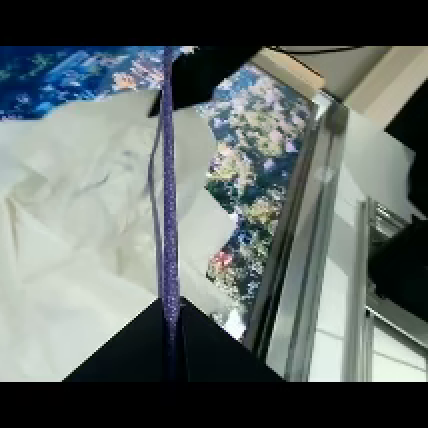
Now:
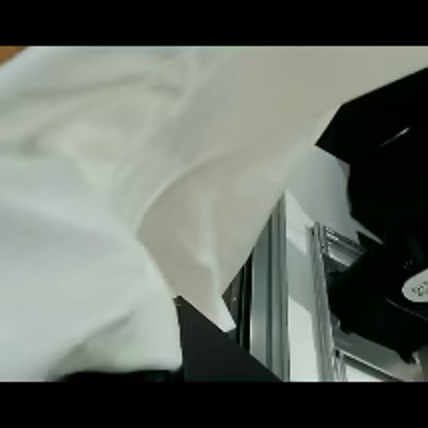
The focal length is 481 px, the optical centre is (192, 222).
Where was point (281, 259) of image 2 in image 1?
[326, 223]
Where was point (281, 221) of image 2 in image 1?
[332, 192]
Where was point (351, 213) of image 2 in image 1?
[408, 195]
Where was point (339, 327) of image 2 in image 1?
[373, 290]
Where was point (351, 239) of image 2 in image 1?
[402, 217]
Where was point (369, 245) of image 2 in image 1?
[421, 227]
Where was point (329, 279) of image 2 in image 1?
[371, 248]
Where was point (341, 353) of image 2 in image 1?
[371, 313]
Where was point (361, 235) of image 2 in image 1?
[414, 216]
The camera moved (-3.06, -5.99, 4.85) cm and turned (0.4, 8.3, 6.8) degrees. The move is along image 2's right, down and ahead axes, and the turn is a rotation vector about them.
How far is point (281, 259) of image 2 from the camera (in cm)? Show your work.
Match in image 1: (326, 223)
Lens distortion: small
Without the rotation = (326, 223) rotated by (-0.4, -8.3, -6.8) degrees = (253, 215)
Parallax in y = 215 - 259 = -44 px
Pixels from centre = 215 - 222 = -7 px
Depth = (focal length * move down - pixels from centre * move ahead) / parallax = (481 * (-5.99) - (-7) * 4.85) / (-44) = (-2881.19 - (-33.95)) / (-44) = -2847.24 / (-44) = 64.7 cm
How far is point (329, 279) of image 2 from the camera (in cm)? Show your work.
Match in image 1: (371, 248)
Lens distortion: small
Without the rotation = (371, 248) rotated by (-0.4, -8.3, -6.8) degrees = (297, 234)
Parallax in y = 234 - 279 = -45 px
Pixels from centre = 234 - 222 = 12 px
Depth = (focal length * move down - pixels from centre * move ahead) / parallax = (481 * (-5.99) - 12 * 4.85) / (-45) = (-2881.19 - 58.2) / (-45) = -2939.39 / (-45) = 65.3 cm
